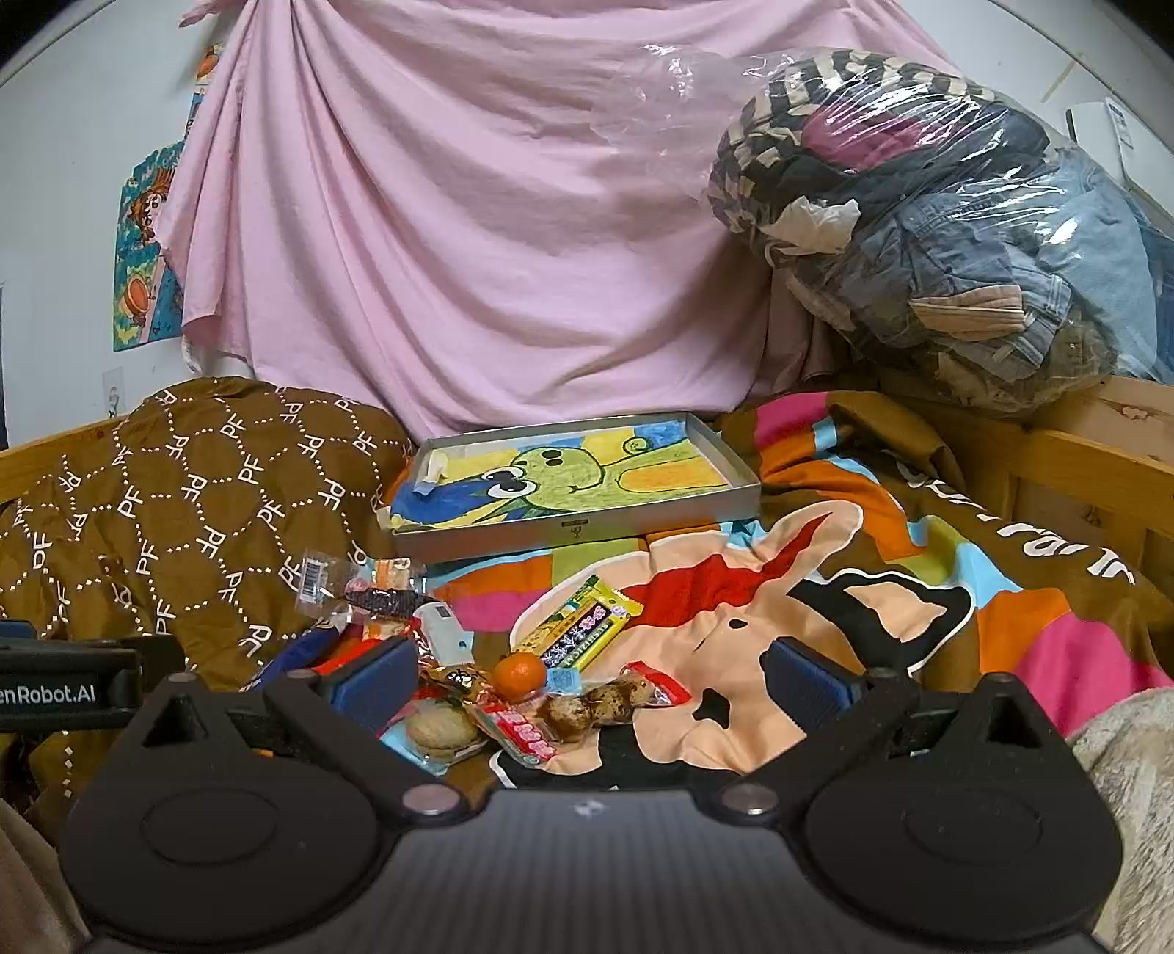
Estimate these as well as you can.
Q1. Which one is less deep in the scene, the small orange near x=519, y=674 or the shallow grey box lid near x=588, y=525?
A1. The small orange

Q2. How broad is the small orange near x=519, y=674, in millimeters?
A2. ~39 mm

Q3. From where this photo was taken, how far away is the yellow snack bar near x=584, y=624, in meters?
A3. ~0.430 m

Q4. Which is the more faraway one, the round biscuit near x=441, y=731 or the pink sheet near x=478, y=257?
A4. The pink sheet

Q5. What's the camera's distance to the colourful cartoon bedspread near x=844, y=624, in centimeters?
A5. ~31.8 cm

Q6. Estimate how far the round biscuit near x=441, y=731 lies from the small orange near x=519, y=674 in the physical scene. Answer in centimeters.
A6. ~6.6 cm

